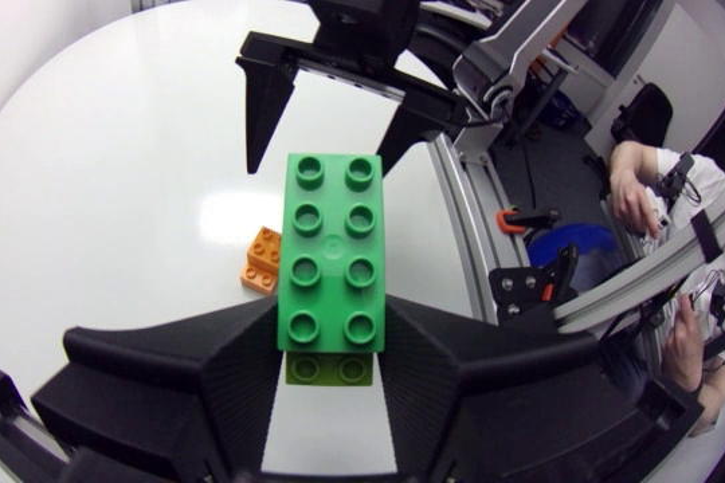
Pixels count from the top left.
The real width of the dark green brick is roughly 3 cm.
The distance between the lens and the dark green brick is 9 cm.
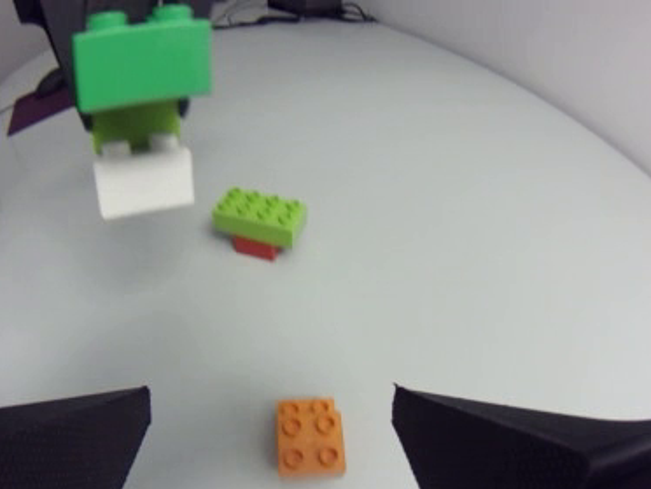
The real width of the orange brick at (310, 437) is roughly 3 cm.
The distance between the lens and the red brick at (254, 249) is 30 cm.
